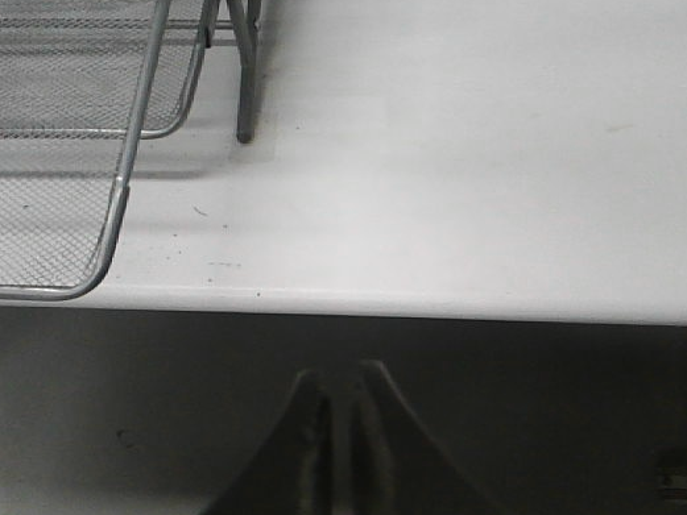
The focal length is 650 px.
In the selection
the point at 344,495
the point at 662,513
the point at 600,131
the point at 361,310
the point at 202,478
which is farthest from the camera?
the point at 202,478

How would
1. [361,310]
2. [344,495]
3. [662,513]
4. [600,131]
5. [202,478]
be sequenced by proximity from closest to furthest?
[344,495] → [361,310] → [600,131] → [662,513] → [202,478]

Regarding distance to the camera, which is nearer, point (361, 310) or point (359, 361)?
point (361, 310)

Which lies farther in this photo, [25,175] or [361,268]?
[25,175]

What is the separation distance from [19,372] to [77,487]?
0.233 meters

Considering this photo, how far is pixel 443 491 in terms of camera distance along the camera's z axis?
0.242ft

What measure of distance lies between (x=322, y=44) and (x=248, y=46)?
6.0cm

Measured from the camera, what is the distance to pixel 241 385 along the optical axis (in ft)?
3.495

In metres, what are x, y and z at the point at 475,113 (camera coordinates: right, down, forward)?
(0.088, -0.096, 0.433)

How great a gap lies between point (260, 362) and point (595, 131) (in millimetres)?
759

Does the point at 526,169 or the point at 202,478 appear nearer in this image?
the point at 526,169

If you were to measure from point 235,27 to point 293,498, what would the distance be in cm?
39.9

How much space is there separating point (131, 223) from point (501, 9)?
11.85 inches

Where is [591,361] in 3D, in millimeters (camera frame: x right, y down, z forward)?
(365, 153, 973)

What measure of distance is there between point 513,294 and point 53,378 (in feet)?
3.156

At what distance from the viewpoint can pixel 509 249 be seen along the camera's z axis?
38.9 cm

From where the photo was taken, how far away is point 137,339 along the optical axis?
1.108m

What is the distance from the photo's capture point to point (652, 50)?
1.454 ft

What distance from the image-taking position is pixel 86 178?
17.09 inches

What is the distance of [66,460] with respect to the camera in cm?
105.5

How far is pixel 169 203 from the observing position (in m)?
0.422

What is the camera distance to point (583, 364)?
97.5cm

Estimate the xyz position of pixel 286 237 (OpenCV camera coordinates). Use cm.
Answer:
(-3.5, -1.2, 40.4)
